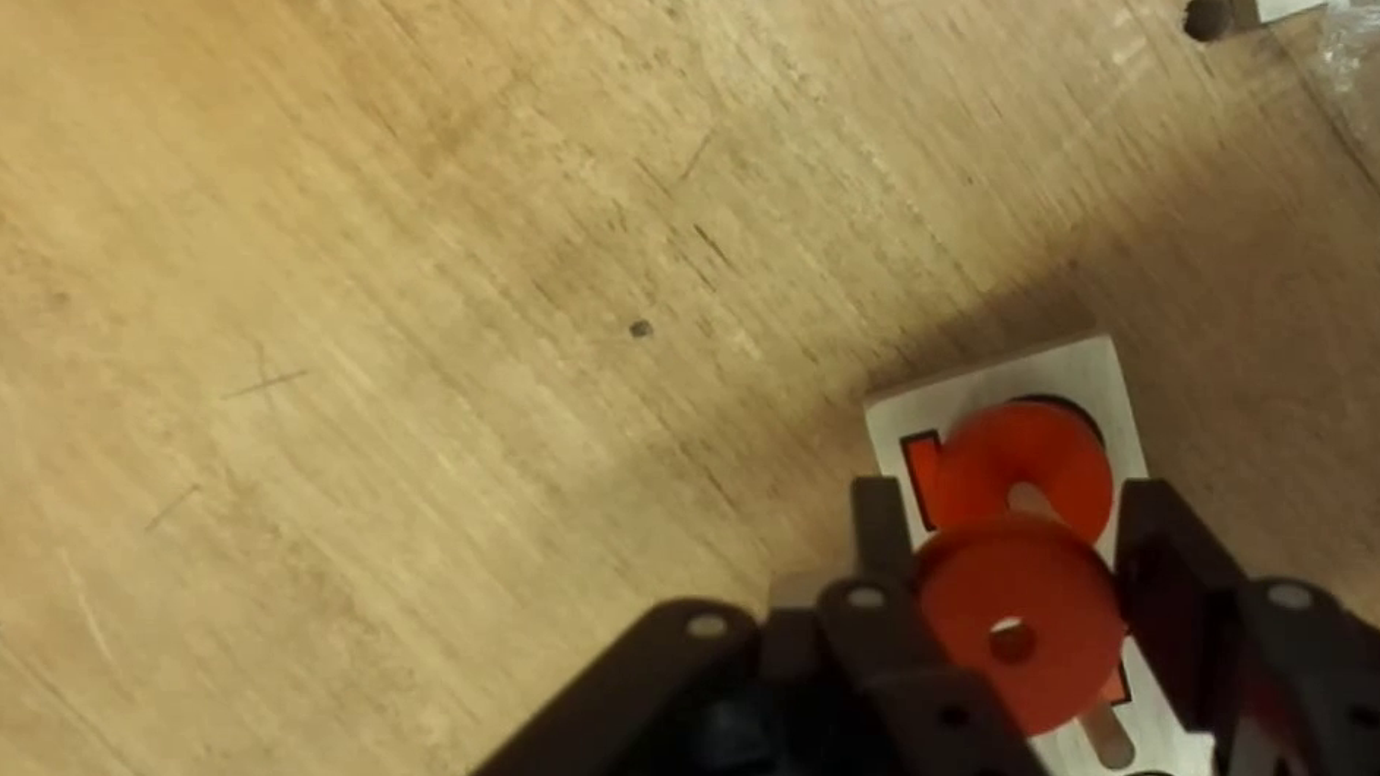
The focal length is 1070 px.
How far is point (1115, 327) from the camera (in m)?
0.23
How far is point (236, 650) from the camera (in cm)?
24.9
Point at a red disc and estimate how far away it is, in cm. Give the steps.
Position in the image: (1014, 580)
Endpoints: (946, 530), (1104, 684)
Size in the image = √((1104 - 946)² + (684 - 530)²) = 221 px
Actual size ≈ 3.2 cm
Depth = focal length × actual size / size in the image = 1070 × 3.2 / 221 = 15.5 cm
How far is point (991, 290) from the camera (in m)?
0.23
